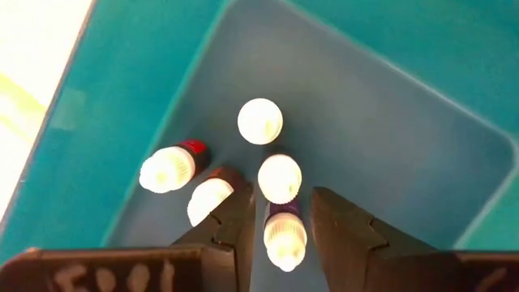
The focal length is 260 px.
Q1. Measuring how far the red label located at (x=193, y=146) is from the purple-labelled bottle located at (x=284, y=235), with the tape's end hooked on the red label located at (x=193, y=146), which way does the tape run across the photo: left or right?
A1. Right.

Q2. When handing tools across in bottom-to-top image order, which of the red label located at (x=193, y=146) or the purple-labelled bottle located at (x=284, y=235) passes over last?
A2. The red label.

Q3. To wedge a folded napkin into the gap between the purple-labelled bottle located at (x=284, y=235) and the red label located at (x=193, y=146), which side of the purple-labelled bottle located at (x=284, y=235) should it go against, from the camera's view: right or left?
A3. Left.

